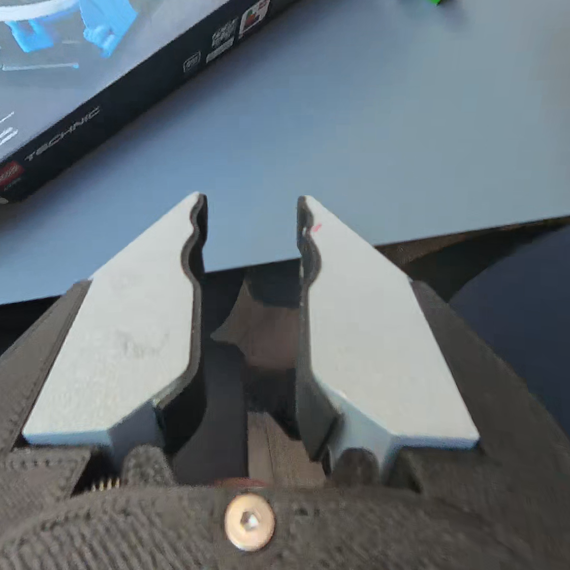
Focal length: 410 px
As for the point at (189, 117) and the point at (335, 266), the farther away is the point at (189, 117).
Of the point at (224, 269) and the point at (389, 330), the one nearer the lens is the point at (389, 330).
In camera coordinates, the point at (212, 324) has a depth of 18.3 inches.
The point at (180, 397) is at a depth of 2.8 inches.
